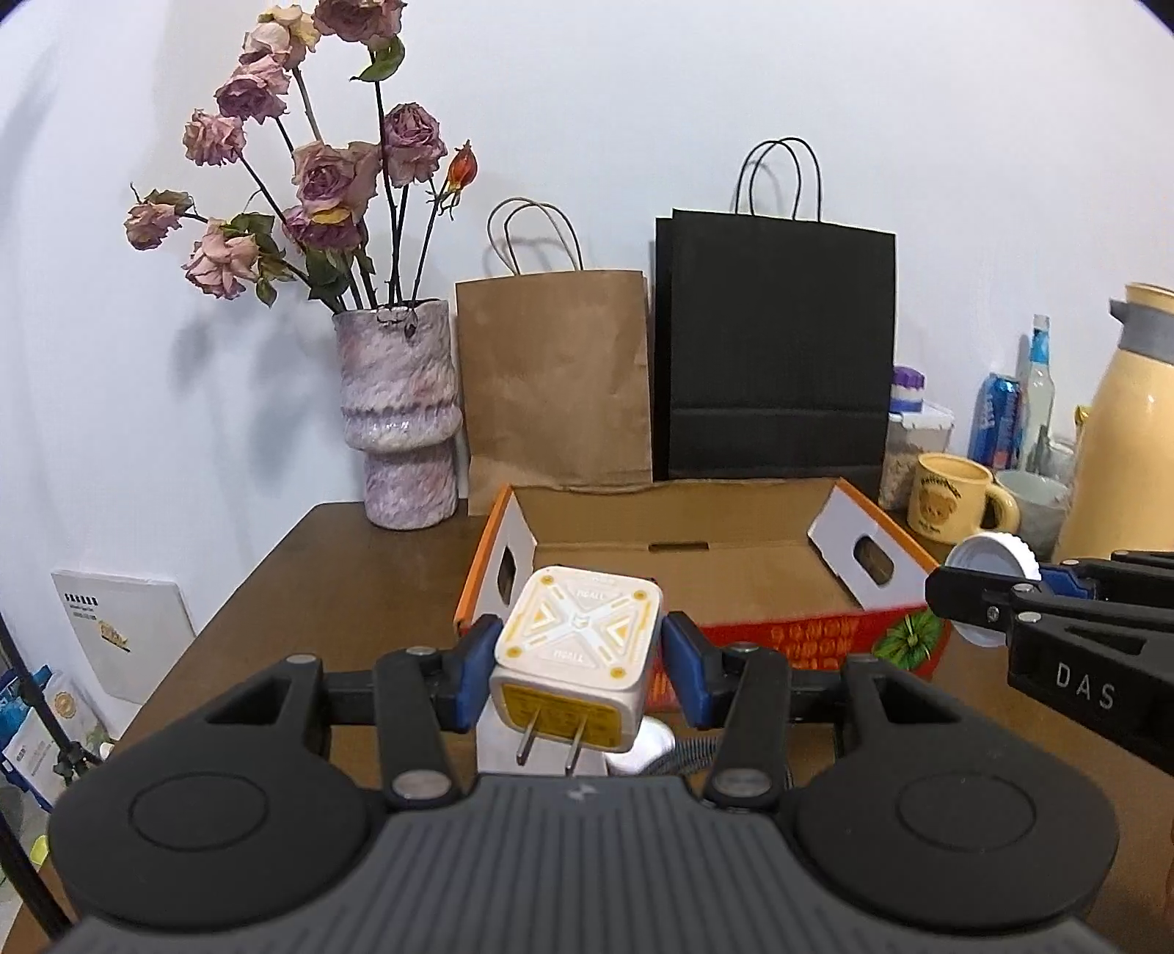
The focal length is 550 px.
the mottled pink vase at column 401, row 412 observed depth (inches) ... 21.0
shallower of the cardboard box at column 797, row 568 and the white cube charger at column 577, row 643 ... white cube charger
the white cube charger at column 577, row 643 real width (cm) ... 3.9
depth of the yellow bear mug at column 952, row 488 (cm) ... 50.0
